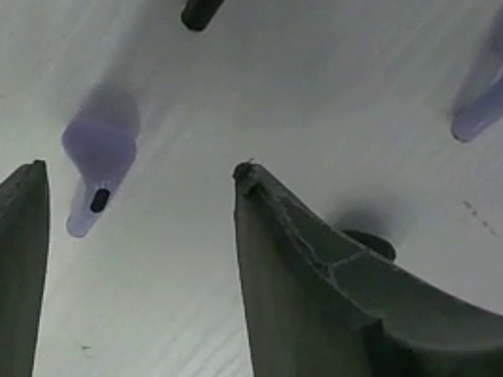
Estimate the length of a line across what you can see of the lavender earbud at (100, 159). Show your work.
Physical size ≈ 2.6 cm
Edge pixels: (100, 91), (100, 213)
Size in the image = 213 − 91 = 122 px
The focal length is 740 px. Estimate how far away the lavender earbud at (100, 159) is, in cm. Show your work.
Distance = focal length × physical size / size in the image = 740 × 2.6 / 122 = 15.8 cm
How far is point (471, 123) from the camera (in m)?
0.155
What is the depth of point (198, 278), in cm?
18.3
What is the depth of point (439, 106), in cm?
15.9
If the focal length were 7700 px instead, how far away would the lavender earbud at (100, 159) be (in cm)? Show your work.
Distance = focal length × physical size / size in the image = 7700 × 2.6 / 122 = 164.1 cm
